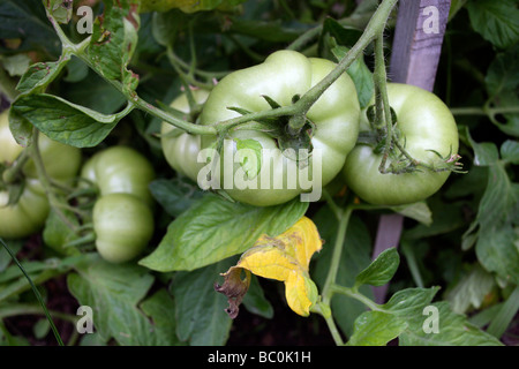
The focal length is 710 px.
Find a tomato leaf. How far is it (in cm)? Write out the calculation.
Position in the image: (218, 232)
Edges: (140, 261), (307, 203)
Size in the image = √((307 − 140)² + (261 − 203)²) = 177 px
Actual size ≈ 10.4 cm
Distance from the camera = focal length × actual size / size in the image = 710 × 10.4 / 177 = 41.7 cm
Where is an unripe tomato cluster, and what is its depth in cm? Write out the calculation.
Position in the image: (121, 202)
Edges: (118, 147), (125, 261)
Size in the image = √((125 − 118)² + (261 − 147)²) = 114 px
Actual size ≈ 8.0 cm
Distance from the camera = focal length × actual size / size in the image = 710 × 8.0 / 114 = 49.8 cm
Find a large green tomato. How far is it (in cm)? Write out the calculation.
Position in the image: (271, 155)
Edges: (228, 194), (335, 65)
Size in the image = √((335 − 228)² + (194 − 65)²) = 168 px
Actual size ≈ 8.8 cm
Distance from the camera = focal length × actual size / size in the image = 710 × 8.8 / 168 = 37.2 cm
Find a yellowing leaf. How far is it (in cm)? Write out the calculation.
Position in the image: (283, 264)
Edges: (217, 290), (322, 245)
Size in the image = √((322 − 217)² + (290 − 245)²) = 114 px
Actual size ≈ 6.1 cm
Distance from the camera = focal length × actual size / size in the image = 710 × 6.1 / 114 = 38.0 cm
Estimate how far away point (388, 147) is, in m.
0.37
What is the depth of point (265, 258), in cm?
37.5
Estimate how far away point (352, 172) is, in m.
0.40
